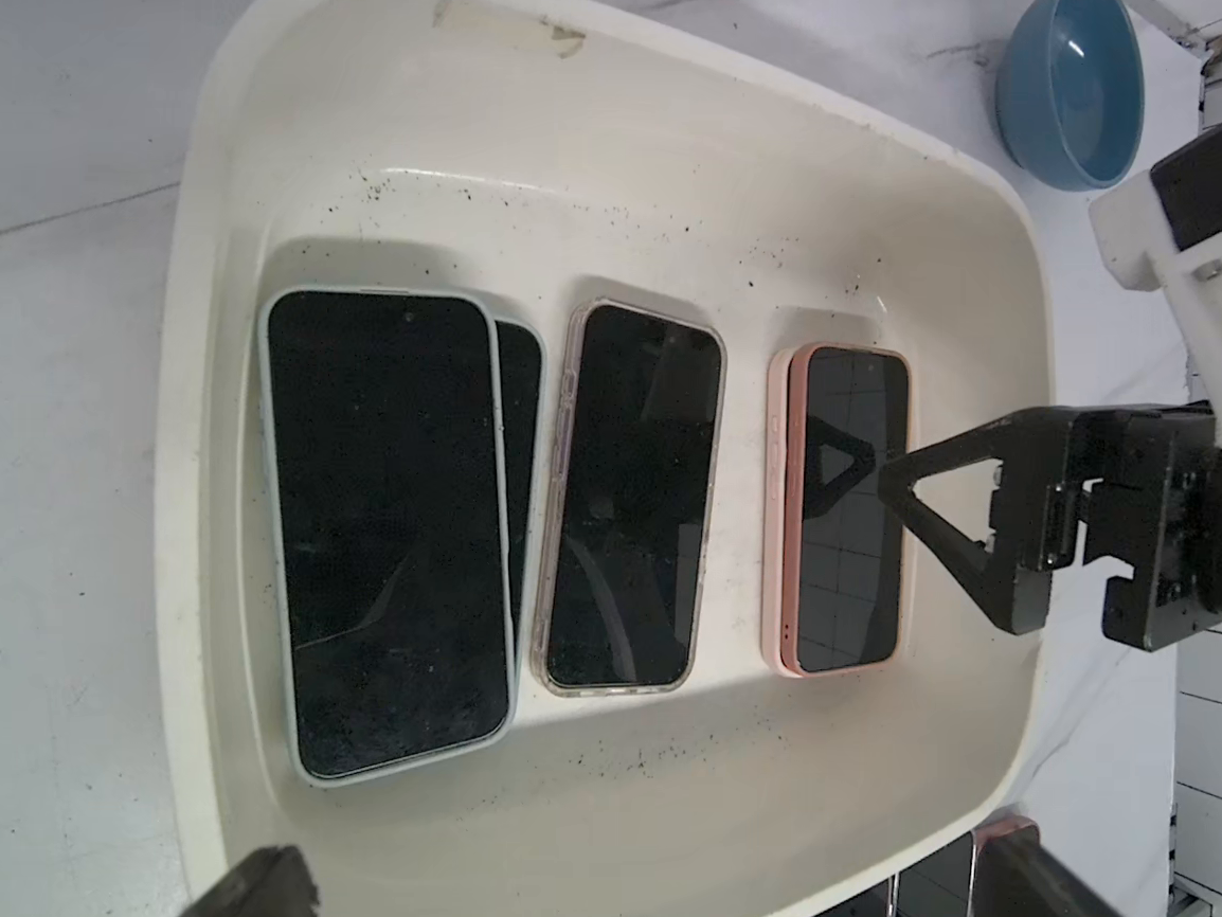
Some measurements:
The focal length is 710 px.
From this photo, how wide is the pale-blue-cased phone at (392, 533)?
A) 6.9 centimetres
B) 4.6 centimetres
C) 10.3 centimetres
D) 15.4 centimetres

A

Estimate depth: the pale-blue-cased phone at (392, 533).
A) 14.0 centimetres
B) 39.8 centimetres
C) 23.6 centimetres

C

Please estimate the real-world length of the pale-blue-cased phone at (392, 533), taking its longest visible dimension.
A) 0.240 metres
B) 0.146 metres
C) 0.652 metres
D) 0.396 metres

B

